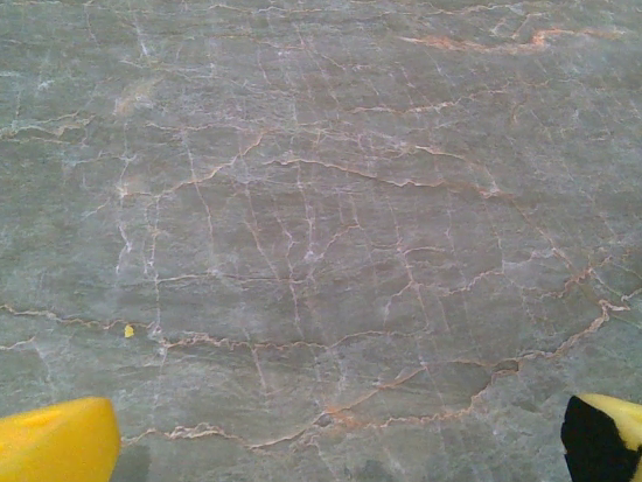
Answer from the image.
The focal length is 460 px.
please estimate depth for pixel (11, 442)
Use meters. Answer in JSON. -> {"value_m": 0.073}
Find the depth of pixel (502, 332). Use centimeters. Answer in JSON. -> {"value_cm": 16.8}
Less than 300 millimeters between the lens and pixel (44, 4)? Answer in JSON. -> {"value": true}
